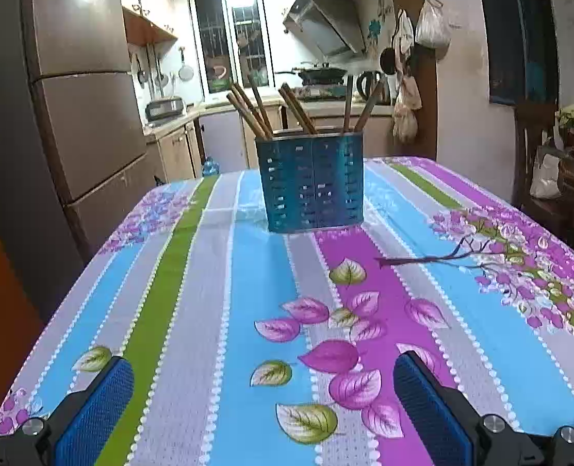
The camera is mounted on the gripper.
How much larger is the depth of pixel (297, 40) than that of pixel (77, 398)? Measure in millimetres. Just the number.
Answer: 2883
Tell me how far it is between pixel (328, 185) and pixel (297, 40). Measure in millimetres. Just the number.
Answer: 3224
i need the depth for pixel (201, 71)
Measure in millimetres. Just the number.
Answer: 3056
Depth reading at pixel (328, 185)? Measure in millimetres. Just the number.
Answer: 436
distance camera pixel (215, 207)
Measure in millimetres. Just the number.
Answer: 593
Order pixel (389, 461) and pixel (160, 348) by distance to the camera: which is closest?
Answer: pixel (389, 461)
